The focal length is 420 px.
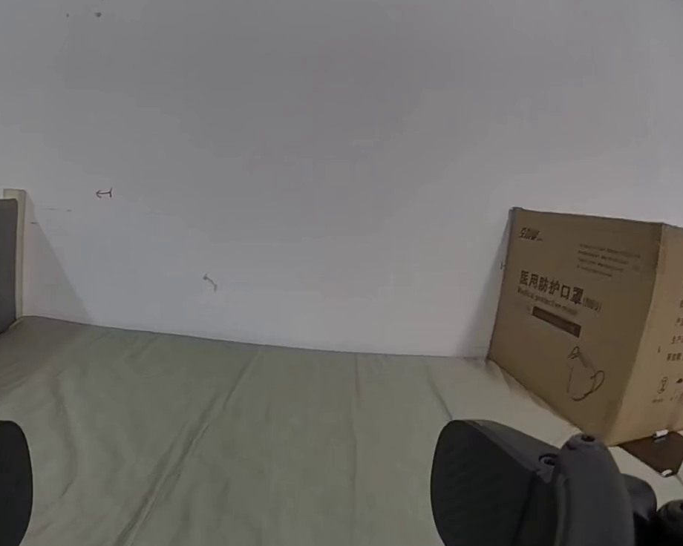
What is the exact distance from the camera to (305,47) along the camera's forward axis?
1.094m

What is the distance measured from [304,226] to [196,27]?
65.8cm

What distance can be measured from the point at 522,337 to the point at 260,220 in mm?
860

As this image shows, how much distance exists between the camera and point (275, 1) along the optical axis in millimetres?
1048

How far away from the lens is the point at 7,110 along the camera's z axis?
0.911 m

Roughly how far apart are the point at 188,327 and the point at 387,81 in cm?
93.2

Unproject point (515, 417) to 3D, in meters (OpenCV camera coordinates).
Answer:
(0.432, 0.344, 0.952)

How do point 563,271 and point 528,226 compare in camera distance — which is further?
point 528,226

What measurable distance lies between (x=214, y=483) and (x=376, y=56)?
1152 millimetres

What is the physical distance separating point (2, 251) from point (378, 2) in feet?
4.312

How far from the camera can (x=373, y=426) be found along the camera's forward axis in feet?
2.723

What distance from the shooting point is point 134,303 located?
3.653 feet

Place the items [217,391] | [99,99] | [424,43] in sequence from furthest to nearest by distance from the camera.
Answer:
[424,43], [99,99], [217,391]

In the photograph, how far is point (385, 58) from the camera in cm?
115.2

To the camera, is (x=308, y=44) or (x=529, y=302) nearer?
(x=308, y=44)

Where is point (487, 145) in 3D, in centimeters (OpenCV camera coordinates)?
(47.8, -38.6, 127.5)

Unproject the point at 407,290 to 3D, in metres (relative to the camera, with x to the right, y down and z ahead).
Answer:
(0.205, 0.054, 1.299)

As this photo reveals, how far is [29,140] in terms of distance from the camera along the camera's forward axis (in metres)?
0.949

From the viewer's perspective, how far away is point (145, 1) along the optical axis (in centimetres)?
95.8

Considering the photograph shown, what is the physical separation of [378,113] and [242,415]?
0.889m

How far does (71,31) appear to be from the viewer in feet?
3.012

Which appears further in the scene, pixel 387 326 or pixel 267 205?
pixel 387 326

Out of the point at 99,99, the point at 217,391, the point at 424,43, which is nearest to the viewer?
the point at 217,391
